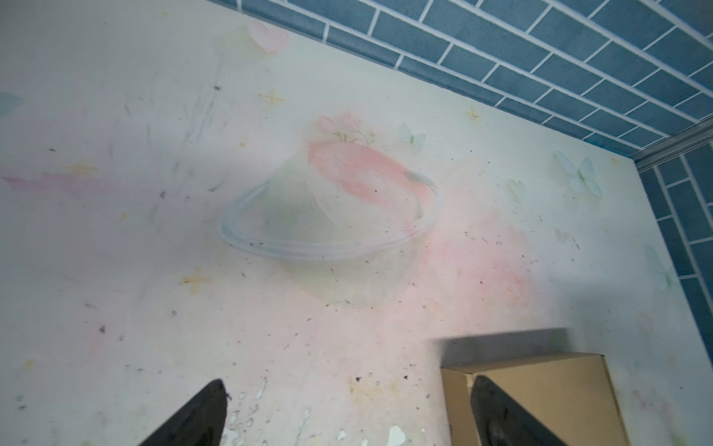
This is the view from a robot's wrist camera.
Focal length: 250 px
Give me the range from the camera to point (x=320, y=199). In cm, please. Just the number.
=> 28.9
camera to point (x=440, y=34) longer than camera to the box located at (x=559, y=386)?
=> yes
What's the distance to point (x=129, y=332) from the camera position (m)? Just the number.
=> 0.201
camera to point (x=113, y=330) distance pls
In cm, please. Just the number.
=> 19.9
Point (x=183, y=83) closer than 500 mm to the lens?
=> yes
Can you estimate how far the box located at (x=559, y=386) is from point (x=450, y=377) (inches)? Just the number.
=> 4.8
